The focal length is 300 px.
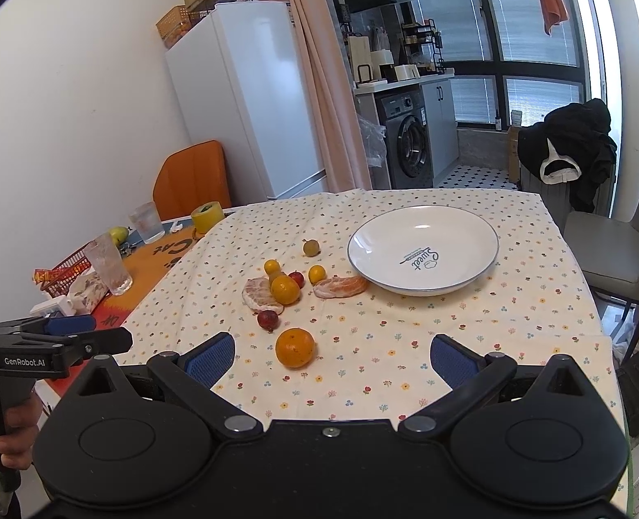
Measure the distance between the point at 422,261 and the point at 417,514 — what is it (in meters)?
0.398

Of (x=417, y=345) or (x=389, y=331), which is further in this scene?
(x=389, y=331)

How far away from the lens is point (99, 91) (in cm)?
96.5

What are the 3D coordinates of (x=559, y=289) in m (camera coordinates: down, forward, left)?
(0.036, 0.290, -0.295)

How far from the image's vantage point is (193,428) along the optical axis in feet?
0.169

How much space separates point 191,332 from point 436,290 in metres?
0.331

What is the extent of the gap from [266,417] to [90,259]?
517 millimetres

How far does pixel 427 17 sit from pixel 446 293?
297.6 cm

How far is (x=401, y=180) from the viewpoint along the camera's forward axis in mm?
1867

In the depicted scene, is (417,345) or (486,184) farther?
(486,184)

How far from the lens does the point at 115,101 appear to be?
104.4 cm

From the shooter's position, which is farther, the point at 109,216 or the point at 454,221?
the point at 109,216

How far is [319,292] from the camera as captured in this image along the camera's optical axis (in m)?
0.400

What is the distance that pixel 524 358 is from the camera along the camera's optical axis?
24.0cm

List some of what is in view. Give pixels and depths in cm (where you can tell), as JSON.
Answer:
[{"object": "red basket", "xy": [71, 263]}, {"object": "flowered tablecloth", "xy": [404, 361], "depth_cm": 28.7}, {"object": "dark red plum", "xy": [267, 320], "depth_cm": 36.6}, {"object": "empty white plate", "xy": [466, 238], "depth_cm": 40.5}]

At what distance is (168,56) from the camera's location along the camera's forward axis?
1.108m

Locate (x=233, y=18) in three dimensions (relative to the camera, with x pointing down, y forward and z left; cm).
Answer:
(-91.1, 85.6, 33.6)

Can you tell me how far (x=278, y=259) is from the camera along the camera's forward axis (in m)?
0.509
